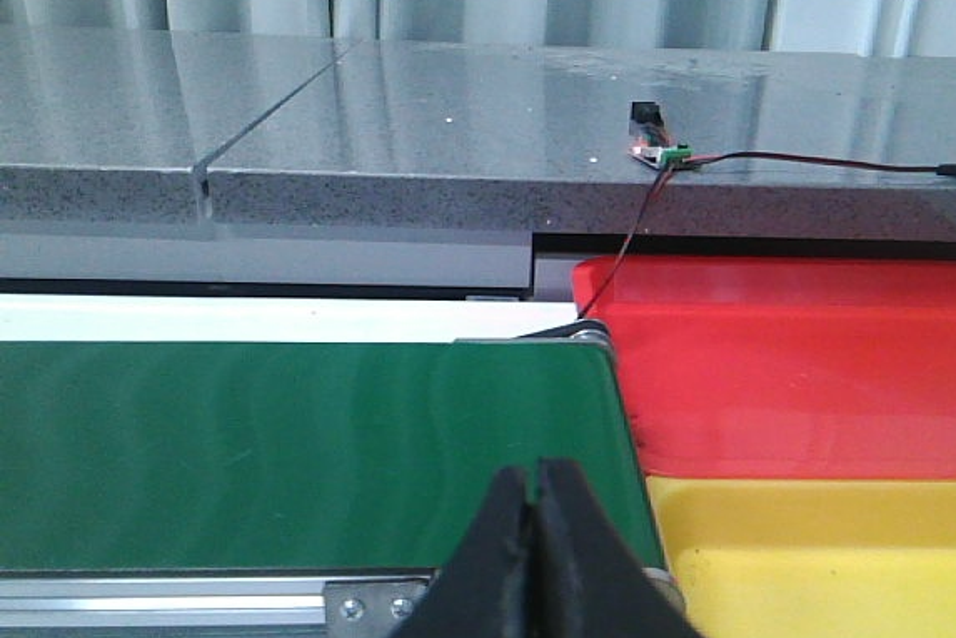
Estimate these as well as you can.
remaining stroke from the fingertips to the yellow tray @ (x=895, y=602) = 0.18 m
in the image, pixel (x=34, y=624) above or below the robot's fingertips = Below
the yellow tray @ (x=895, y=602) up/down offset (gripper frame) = Down: 0.17 m
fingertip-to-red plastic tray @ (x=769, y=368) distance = 0.43 m
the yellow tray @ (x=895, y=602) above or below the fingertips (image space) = Below
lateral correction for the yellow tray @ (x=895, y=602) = Right
